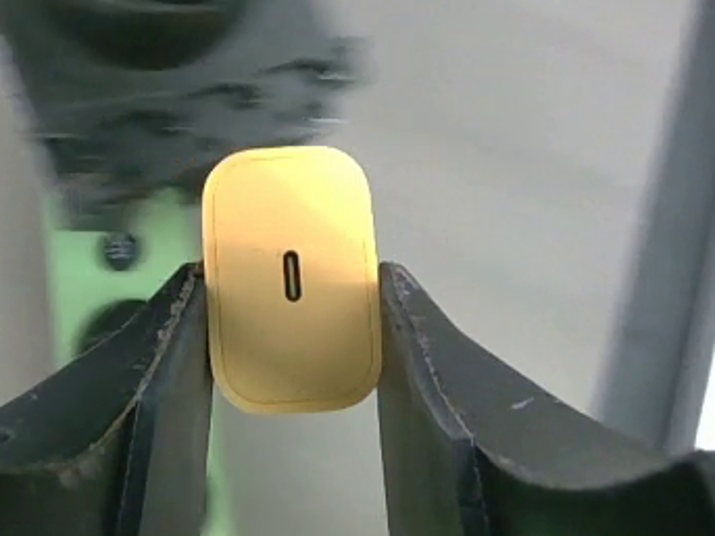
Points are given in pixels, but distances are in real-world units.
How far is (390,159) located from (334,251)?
0.188 meters

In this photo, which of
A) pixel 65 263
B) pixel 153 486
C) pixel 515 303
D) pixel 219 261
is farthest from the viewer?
pixel 515 303

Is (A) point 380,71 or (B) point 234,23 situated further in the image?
(A) point 380,71

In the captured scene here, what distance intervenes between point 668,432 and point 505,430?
0.864 ft

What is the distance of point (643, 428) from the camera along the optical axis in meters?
0.317

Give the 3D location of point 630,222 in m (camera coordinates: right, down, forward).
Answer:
(0.107, -0.019, 0.330)

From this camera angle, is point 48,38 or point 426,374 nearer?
point 426,374

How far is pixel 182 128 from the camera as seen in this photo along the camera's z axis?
7.14 inches

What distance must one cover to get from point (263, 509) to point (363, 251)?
0.175m

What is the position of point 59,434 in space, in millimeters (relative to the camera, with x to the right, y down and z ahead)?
(-28, 15, 75)

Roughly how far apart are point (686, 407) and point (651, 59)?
0.143 metres

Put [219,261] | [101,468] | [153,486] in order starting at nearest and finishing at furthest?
[101,468]
[153,486]
[219,261]

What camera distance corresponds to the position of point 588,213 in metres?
0.328

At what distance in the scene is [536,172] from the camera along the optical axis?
12.91 inches

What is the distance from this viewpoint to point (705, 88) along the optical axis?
1.165 ft

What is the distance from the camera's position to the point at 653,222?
0.335 metres

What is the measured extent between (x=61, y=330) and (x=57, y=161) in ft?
0.327

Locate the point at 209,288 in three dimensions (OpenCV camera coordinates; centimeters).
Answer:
(-2.4, 0.3, 13.3)

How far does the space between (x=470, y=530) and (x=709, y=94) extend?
33.5 centimetres

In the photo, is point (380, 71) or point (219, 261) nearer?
point (219, 261)

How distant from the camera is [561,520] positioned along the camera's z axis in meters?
0.049

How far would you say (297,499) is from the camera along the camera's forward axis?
287 mm

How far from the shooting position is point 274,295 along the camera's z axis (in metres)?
0.133
